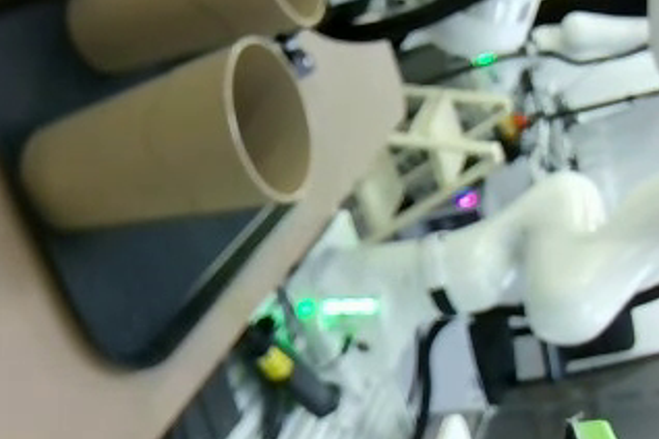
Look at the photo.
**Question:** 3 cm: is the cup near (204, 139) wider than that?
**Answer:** yep

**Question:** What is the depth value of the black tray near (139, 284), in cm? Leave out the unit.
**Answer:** 50.8

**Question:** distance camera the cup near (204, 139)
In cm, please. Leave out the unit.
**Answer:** 35.5

